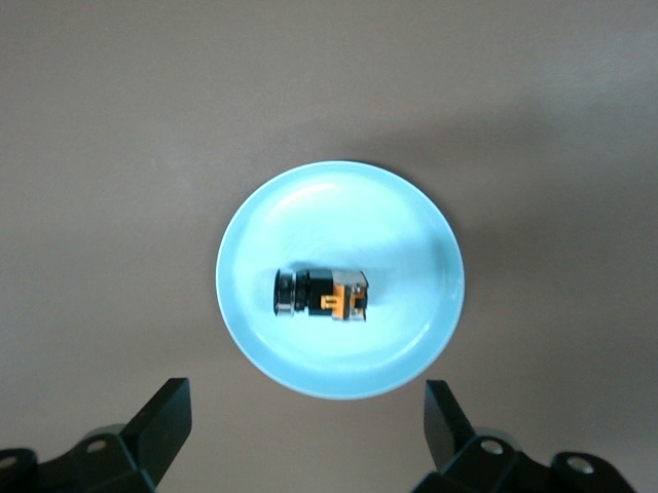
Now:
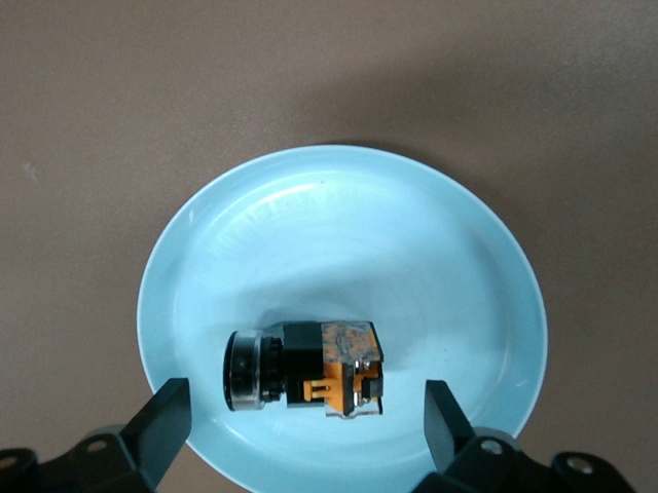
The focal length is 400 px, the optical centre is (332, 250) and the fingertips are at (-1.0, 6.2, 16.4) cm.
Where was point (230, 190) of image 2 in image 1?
[282, 184]
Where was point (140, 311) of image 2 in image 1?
[219, 257]
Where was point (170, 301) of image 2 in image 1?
[238, 251]
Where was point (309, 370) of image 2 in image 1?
[325, 289]
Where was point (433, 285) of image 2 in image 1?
[400, 250]
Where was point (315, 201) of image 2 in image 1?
[333, 194]
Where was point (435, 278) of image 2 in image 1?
[401, 246]
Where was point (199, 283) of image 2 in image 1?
[257, 241]
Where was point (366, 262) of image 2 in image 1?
[361, 233]
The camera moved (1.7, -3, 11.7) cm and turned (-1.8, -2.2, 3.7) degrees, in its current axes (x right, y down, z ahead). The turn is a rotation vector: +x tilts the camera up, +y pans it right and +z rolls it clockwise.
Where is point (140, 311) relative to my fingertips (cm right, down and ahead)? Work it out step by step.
In image 1: (219, 257)
Lens distortion: small
Corrected for the turn = (219, 257) rotated by (1.8, 2.2, -3.7) degrees = (236, 251)
Shift in x = 236 − 140 = 96 px
Pixels from centre = 236 − 332 = -96 px
Depth = (focal length × move right − pixels from centre × move ahead) ÷ shift = (400 × 1.7 − (-96) × 11.7) ÷ 96 = (680 − (-1123.2)) ÷ 96 = 1803.2 ÷ 96 = 18.8 cm
Right of the camera = (x − centre x) × depth ÷ focal length = (140 − 332) × 18.8 ÷ 400 = -9.0 cm
Down from the camera = (y − centre y) × depth ÷ focal length = (311 − 250) × 18.8 ÷ 400 = 2.9 cm
From the fingertips = (right, down, depth) − fingertips = (-9.0, 2.9, 18.8) − (-1.0, 6.2, 16.4) = (-8.0, -3.3, 2.4) cm
Between the fingers? no
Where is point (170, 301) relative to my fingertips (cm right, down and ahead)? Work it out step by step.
In image 1: (238, 251)
Lens distortion: small
Corrected for the turn = (238, 251) rotated by (1.8, 2.2, -3.7) degrees = (254, 244)
Shift in x = 254 − 170 = 84 px
Pixels from centre = 254 − 332 = -78 px
Depth = (focal length × move right − pixels from centre × move ahead) ÷ shift = (400 × 1.7 − (-78) × 11.7) ÷ 84 = (680 − (-912.6)) ÷ 84 = 1592.6 ÷ 84 = 19.0 cm
Right of the camera = (x − centre x) × depth ÷ focal length = (170 − 332) × 19.0 ÷ 400 = -7.7 cm
Down from the camera = (y − centre y) × depth ÷ focal length = (301 − 250) × 19.0 ÷ 400 = 2.4 cm
From the fingertips = (right, down, depth) − fingertips = (-7.7, 2.4, 19.0) − (-1.0, 6.2, 16.4) = (-6.7, -3.8, 2.6) cm
Between the fingers? no
